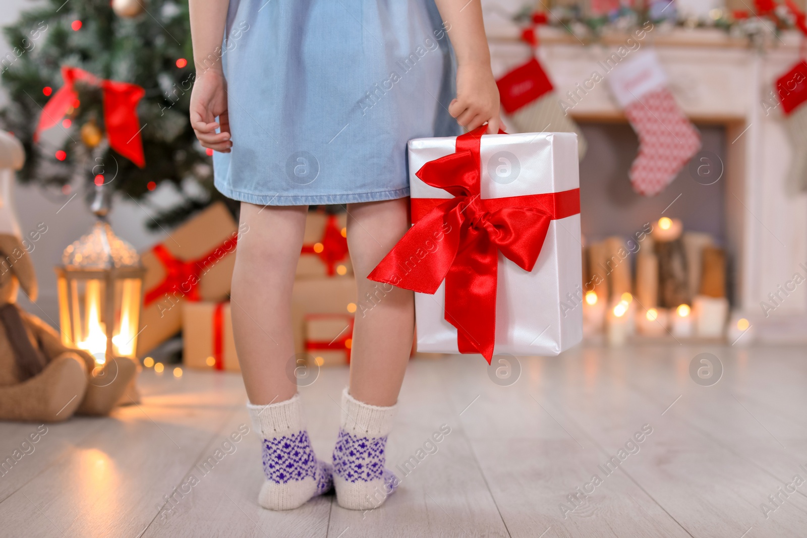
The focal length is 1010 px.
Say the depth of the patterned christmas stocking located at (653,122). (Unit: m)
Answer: Around 2.77 m
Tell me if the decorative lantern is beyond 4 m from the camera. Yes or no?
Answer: No
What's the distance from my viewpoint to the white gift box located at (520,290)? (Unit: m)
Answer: Around 1.32 m
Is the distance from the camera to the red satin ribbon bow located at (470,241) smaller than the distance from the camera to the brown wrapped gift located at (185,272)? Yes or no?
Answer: Yes
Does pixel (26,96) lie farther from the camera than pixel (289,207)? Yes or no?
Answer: Yes
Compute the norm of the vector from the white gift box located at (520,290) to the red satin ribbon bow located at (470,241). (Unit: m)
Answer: Around 0.09 m
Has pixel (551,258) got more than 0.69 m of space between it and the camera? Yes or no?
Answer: Yes
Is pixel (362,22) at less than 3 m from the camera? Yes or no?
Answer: Yes
